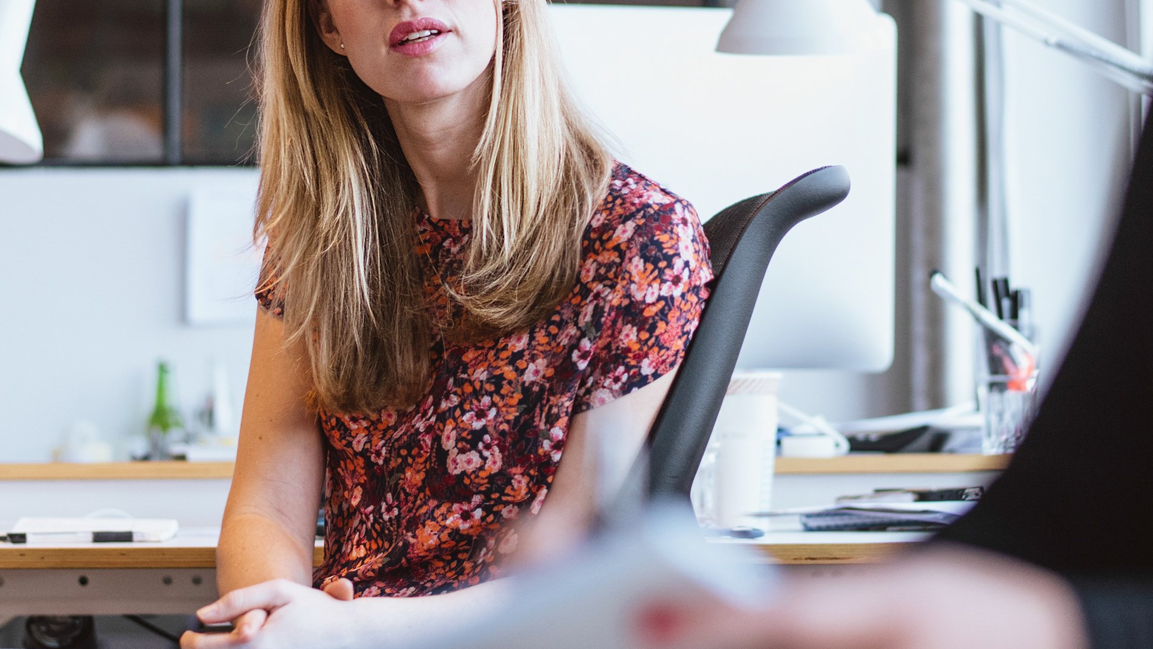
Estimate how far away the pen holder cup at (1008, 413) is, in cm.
298.4
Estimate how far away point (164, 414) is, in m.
5.18
